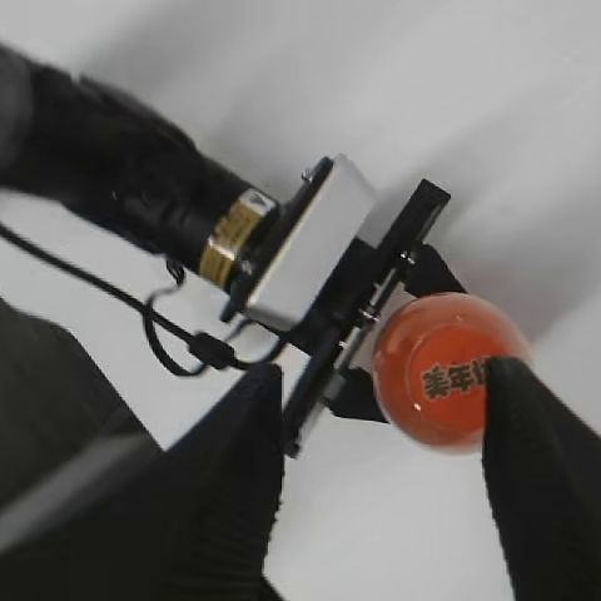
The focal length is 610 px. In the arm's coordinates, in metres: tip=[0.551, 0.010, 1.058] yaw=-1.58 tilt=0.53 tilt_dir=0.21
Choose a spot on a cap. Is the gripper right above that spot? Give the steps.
Cap: at (443, 373)
Spot straight below the gripper: (409, 382)
Error right in the image ~ 0.010 m
Error up in the image ~ 0.002 m
Image right, in the arm's axes = (cos(yaw), sin(yaw)) = (cos(-1.58), sin(-1.58)) = (-0.009, -1.000)
Image up, in the arm's axes = (-sin(yaw), cos(yaw)) = (1.000, -0.009)
Move = error right * image right + error up * image up = 0.010 * (-0.009, -1.000) + 0.002 * (1.000, -0.009) = (0.002, -0.010) m
New position = tip + move = (0.551, 0.010) + (0.002, -0.010) = (0.553, 0.000) m
Length of the move = sqrt(0.002**2 + (-0.010)**2) = 0.010 m
Lined up (within 0.02 m)? 0.010 < 0.02, so yes
